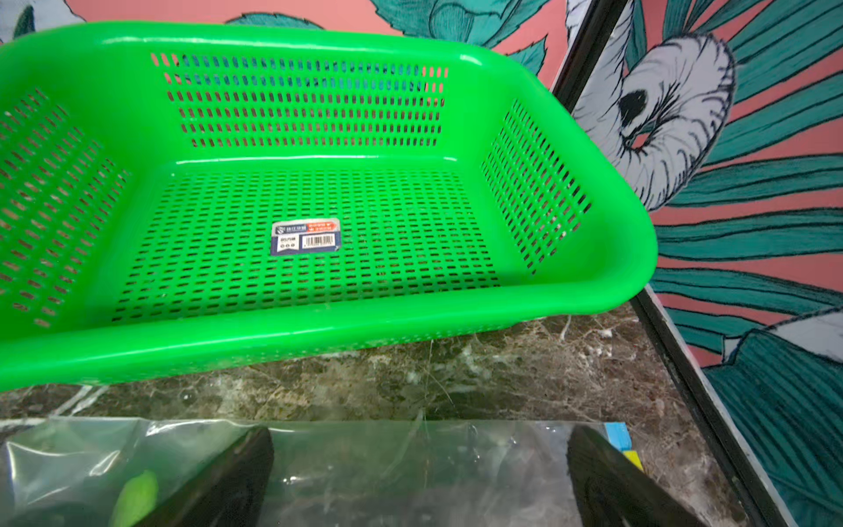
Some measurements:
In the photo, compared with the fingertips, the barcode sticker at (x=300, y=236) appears higher.
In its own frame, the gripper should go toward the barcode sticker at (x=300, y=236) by 9.9 cm to the left and 0.3 cm up.
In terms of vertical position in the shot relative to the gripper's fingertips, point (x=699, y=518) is further down.
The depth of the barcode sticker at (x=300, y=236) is 24.3 cm.
